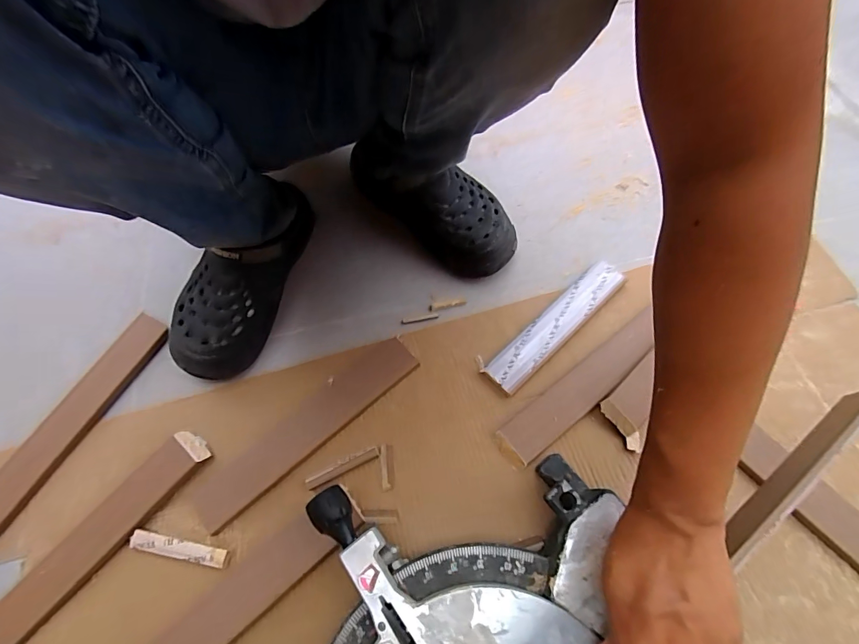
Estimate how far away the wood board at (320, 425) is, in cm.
50.7
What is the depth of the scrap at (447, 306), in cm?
57.4
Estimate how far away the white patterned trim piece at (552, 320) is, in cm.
55.0
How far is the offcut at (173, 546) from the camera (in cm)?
45.2
